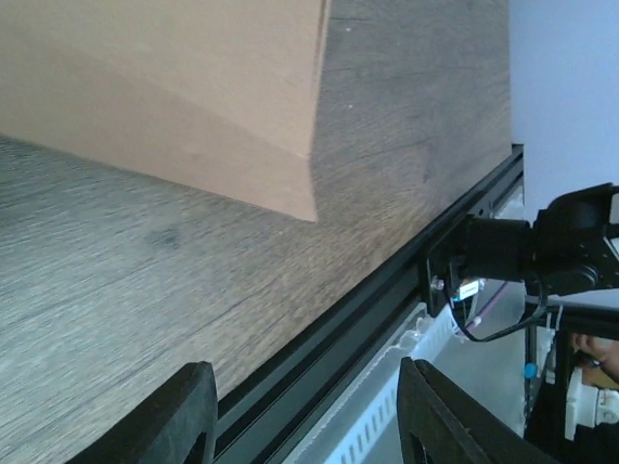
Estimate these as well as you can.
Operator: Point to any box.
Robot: (x=147, y=64)
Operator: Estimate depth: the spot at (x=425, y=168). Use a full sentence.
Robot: Relative to the camera, the spot at (x=425, y=168) sits at a depth of 389 mm.
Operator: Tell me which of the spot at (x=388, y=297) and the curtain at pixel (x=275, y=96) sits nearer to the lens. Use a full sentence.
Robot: There isn't a curtain in this view.
